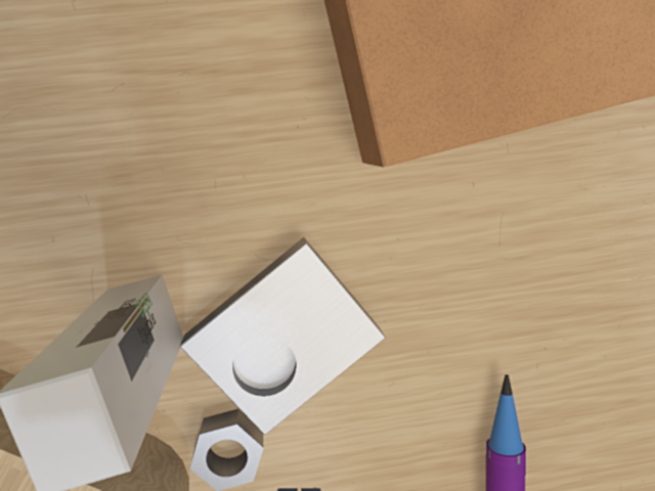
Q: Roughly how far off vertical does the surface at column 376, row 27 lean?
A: 90°.
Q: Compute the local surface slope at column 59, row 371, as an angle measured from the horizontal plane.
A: 90°.
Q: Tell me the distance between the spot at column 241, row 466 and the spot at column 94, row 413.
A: 10.9 cm.
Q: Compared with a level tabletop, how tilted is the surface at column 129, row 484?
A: 90°.
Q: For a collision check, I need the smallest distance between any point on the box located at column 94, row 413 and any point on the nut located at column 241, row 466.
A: 3.5 cm.
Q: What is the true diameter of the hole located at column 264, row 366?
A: 2.5 cm.
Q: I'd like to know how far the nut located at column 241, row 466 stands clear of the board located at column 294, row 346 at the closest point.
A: 0.4 cm.
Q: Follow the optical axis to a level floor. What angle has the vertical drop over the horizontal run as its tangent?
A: 77°.
